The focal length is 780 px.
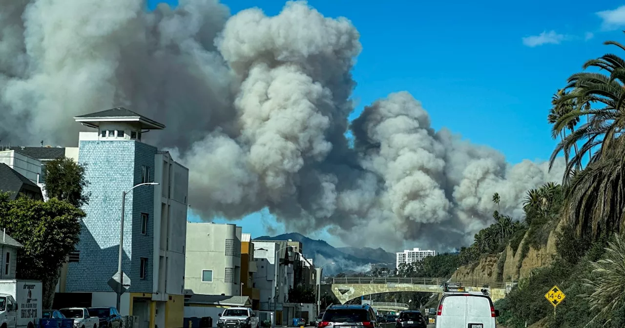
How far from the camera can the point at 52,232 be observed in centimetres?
4475

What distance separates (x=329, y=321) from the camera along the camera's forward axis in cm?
2655

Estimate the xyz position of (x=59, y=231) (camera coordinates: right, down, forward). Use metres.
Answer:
(-14.45, 3.86, 44.66)

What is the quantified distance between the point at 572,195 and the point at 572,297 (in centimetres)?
657

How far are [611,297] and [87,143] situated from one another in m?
41.3

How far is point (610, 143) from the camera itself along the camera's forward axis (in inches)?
1313

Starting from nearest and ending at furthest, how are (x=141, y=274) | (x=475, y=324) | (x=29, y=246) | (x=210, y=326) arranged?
1. (x=475, y=324)
2. (x=29, y=246)
3. (x=141, y=274)
4. (x=210, y=326)

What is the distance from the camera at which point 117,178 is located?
191 ft

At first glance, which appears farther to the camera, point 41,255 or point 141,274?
point 141,274

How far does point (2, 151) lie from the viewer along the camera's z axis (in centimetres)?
5972

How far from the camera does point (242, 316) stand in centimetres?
4962

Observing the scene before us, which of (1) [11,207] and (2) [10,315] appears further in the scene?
(1) [11,207]

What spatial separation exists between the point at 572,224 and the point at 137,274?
33.5 m

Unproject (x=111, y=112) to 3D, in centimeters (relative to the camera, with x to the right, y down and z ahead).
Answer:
(-1607, -416, 6259)

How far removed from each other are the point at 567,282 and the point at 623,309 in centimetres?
1972

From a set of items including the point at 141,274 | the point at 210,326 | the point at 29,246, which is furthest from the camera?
the point at 210,326

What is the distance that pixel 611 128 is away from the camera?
32.8 meters

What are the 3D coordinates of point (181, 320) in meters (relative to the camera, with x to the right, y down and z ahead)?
(-11.32, 13.61, 67.81)

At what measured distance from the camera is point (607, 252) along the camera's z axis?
110 ft

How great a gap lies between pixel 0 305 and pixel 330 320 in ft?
43.9

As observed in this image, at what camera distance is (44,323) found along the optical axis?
111 feet

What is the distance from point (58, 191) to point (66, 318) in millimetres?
19415

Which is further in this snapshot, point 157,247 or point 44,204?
point 157,247
